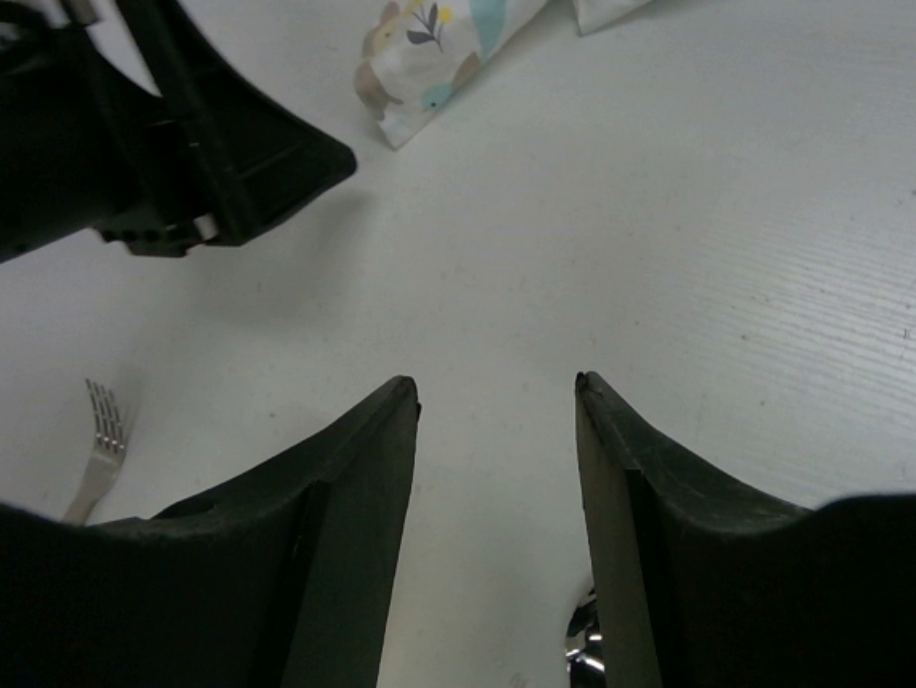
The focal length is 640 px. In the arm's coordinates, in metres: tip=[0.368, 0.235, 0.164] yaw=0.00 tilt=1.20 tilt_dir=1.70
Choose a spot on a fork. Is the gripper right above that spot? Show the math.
Fork: at (108, 439)
Where the gripper would land: (607, 442)
Error right in the picture ~ -0.287 m
Error up in the picture ~ 0.011 m
Picture right, in the arm's axes = (cos(yaw), sin(yaw)) = (cos(0.00), sin(0.00)) = (1.000, 0.000)
Picture up, in the arm's axes = (-sin(yaw), cos(yaw)) = (0.000, 1.000)
Move = error right * picture right + error up * picture up = -0.287 * (1.000, 0.000) + 0.011 * (0.000, 1.000) = (-0.287, 0.011) m
Target = tip + move = (0.368, 0.235) + (-0.287, 0.011) = (0.081, 0.246) m
Length of the move = sqrt((-0.287)**2 + 0.011**2) = 0.287 m
Lined up (within 0.02 m)? 0.287 >= 0.02, so no
